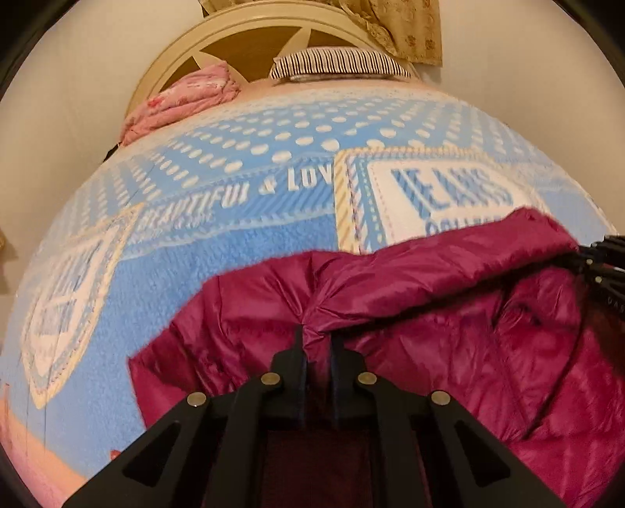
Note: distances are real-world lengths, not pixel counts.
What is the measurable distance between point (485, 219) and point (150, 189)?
49.4cm

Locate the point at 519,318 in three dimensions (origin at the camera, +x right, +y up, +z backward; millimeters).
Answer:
(143, -34, -120)

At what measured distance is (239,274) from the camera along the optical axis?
14.6cm

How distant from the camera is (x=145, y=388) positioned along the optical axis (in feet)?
0.305

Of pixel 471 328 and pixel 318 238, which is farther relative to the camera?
pixel 318 238

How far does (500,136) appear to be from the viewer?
1.261 feet

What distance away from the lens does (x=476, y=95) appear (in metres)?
1.105

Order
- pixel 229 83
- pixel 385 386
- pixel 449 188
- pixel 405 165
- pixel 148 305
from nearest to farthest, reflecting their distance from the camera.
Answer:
pixel 385 386, pixel 148 305, pixel 449 188, pixel 405 165, pixel 229 83

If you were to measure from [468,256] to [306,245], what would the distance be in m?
0.130

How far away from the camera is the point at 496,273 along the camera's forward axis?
0.114m

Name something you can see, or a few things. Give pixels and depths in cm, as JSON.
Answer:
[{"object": "jacket", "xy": [449, 313], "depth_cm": 12.3}]

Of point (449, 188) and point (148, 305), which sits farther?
point (449, 188)

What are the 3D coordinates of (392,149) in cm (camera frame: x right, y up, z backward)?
(11.7, 18.1, -31.7)

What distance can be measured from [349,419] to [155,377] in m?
0.101

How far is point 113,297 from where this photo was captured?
19.0cm

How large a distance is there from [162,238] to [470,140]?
1.783ft

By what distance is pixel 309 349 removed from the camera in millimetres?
104

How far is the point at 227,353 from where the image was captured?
11.9 centimetres
